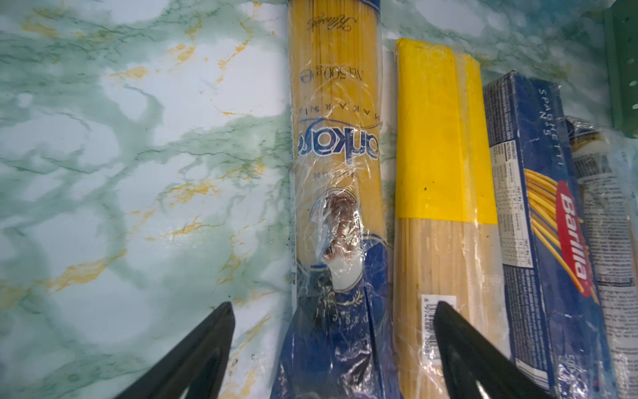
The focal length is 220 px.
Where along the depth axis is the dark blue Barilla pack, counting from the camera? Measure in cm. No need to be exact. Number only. 17
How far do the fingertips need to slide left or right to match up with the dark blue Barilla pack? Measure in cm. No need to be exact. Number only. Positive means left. -17
